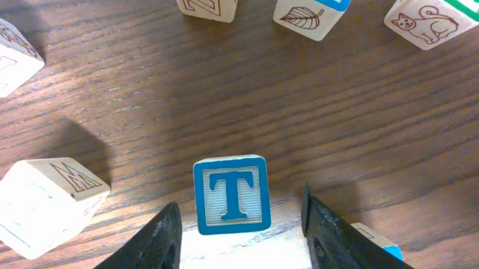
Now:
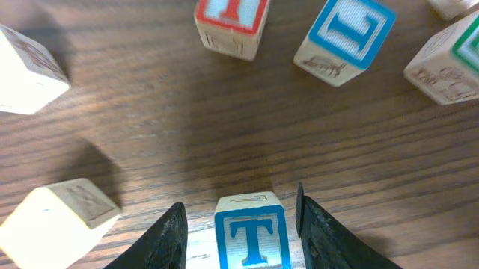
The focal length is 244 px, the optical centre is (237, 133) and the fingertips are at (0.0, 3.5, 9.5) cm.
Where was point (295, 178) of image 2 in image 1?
[285, 137]
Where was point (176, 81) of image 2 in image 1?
[155, 49]
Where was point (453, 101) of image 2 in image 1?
[435, 44]
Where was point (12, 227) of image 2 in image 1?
out of view
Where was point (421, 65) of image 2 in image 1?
[400, 9]
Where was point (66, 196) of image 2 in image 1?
[48, 169]
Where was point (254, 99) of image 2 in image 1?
[237, 61]
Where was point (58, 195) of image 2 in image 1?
[39, 168]
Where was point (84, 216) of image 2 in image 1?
[69, 188]
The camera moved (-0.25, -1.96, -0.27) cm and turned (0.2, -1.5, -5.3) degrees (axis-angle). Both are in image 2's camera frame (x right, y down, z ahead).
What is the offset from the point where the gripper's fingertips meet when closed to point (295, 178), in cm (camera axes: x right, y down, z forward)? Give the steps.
Same point in image 1: (285, 137)
Lens distortion: small
With the camera's turn undone = (285, 137) rotated by (-0.2, 1.5, 5.3) degrees = (291, 143)
Shift in y = 143 - 178 = -35 px
Pixels from centre = 143 - 133 = 10 px
Depth = (focal length * move down - pixels from centre * move ahead) / shift = (244 * (-1.96) - 10 * (-0.27)) / (-35) = (-478.24 - (-2.7)) / (-35) = -475.54 / (-35) = 13.6 cm
Right of the camera = (x - centre x) * depth / focal length = (295 - 237) * 13.6 / 244 = 3.2 cm
Down from the camera = (y - centre y) * depth / focal length = (178 - 133) * 13.6 / 244 = 2.5 cm
Offset = (right, down, depth) - fingertips = (3.2, 2.5, 13.6) - (0.0, 3.5, 9.5) = (3.2, -1.0, 4.1) cm
Is that point where the fingertips would close? no
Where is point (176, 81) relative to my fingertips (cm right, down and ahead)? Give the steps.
Same point in image 1: (155, 49)
Lens distortion: small
With the camera's turn undone = (155, 49) rotated by (-0.2, 1.5, 5.3) degrees = (170, 44)
Shift in y = 44 - 81 = -37 px
Pixels from centre = 44 - 133 = -89 px
Depth = (focal length * move down - pixels from centre * move ahead) / shift = (244 * (-1.96) - (-89) * (-0.27)) / (-37) = (-478.24 - 24.03) / (-37) = -502.27 / (-37) = 13.6 cm
Right of the camera = (x - centre x) * depth / focal length = (176 - 237) * 13.6 / 244 = -3.4 cm
Down from the camera = (y - centre y) * depth / focal length = (81 - 133) * 13.6 / 244 = -2.9 cm
Offset = (right, down, depth) - fingertips = (-3.4, -2.9, 13.6) - (0.0, 3.5, 9.5) = (-3.4, -6.4, 4.1) cm
Is that point where the fingertips would close? no
